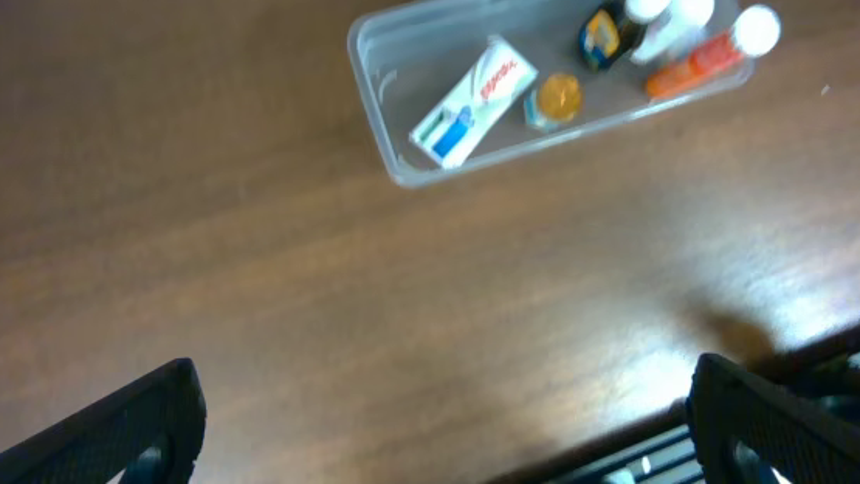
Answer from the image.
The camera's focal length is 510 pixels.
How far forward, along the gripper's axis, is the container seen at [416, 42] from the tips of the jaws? 0.379 meters more.
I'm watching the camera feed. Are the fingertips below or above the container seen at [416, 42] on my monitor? In the shot, the fingertips are below the container seen at [416, 42].
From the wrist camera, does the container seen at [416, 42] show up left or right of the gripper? Left for the container seen at [416, 42].
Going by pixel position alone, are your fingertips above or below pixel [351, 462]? The fingertips appear above pixel [351, 462] in the image.
